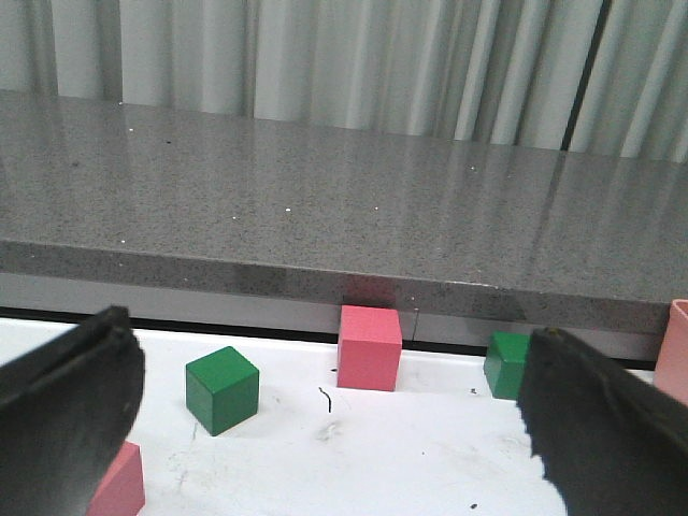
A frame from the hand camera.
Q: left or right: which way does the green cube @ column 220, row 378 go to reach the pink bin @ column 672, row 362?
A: right
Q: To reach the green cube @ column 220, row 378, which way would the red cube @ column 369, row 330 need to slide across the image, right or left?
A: left
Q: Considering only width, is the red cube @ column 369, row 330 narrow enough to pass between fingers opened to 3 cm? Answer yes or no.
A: no
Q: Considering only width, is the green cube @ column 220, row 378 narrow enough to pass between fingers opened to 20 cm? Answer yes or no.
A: yes
